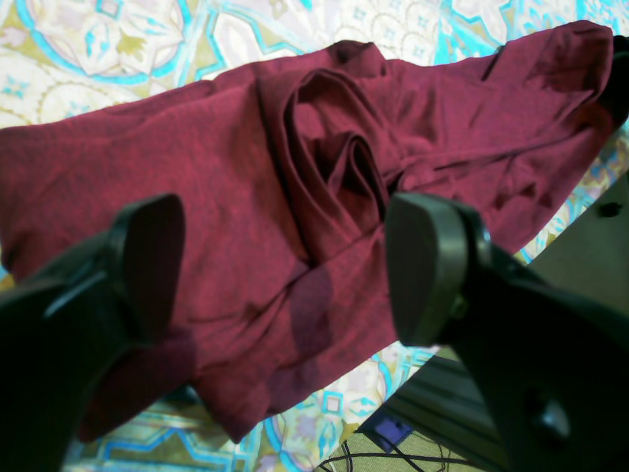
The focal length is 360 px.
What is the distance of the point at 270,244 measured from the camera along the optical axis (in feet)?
0.645

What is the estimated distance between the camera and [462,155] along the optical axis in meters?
0.272

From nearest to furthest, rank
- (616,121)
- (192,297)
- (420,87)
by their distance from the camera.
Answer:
(192,297) < (420,87) < (616,121)

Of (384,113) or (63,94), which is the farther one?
(384,113)

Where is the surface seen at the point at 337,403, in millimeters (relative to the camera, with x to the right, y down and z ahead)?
(14, 103, 218)

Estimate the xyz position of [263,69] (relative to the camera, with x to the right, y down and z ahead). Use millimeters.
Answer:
(-32, -103, 221)

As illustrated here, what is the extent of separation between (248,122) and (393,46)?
156mm

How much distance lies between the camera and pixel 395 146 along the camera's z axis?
24.7 centimetres

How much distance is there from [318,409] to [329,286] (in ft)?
0.245

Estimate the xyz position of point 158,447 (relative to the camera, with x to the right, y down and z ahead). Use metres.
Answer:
(-0.079, 0.108, 0.175)

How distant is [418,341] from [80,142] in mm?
154

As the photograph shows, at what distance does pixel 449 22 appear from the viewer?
310mm

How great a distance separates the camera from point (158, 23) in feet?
0.666

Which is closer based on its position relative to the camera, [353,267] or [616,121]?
[353,267]

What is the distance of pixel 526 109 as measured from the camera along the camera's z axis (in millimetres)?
314

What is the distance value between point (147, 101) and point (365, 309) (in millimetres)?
172

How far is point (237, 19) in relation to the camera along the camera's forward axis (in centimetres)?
22.5

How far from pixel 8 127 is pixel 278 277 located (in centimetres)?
15.0

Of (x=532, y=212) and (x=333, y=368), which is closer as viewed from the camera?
(x=333, y=368)

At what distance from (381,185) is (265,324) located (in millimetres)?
109

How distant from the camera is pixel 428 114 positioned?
268mm

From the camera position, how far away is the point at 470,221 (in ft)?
0.256

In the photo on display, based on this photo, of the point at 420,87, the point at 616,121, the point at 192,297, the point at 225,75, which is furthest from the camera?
the point at 616,121
